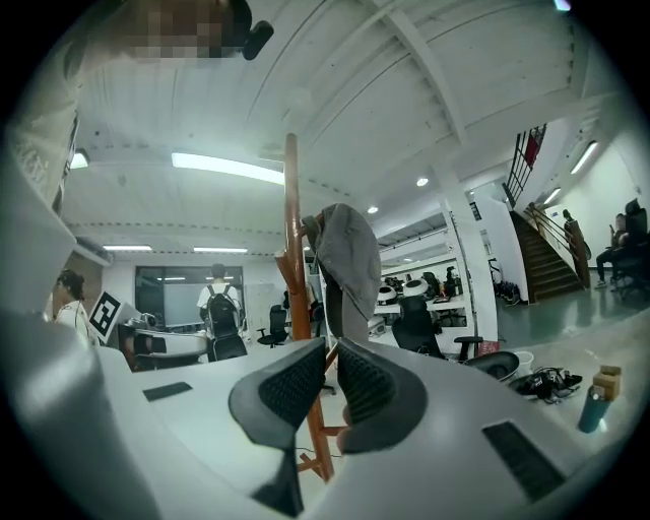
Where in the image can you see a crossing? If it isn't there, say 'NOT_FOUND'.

NOT_FOUND

